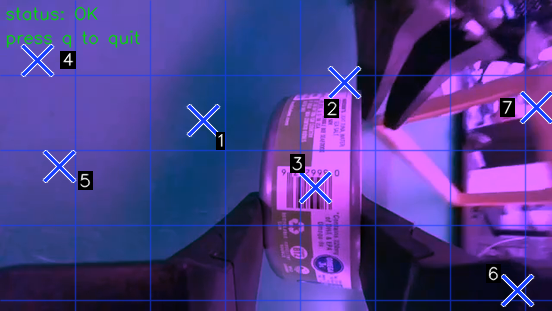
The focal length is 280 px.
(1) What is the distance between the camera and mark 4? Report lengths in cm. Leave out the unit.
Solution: 14.0
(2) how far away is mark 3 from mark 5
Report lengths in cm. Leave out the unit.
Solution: 13.3
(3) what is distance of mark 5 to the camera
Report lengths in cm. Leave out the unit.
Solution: 14.0
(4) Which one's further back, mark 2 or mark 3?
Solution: mark 2
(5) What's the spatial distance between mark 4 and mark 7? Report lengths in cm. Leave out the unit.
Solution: 33.5
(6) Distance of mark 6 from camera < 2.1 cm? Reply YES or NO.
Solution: NO
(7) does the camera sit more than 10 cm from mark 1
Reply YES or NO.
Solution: YES
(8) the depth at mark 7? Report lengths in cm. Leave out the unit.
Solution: 22.0
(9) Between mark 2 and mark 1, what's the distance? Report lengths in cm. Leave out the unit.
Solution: 17.8
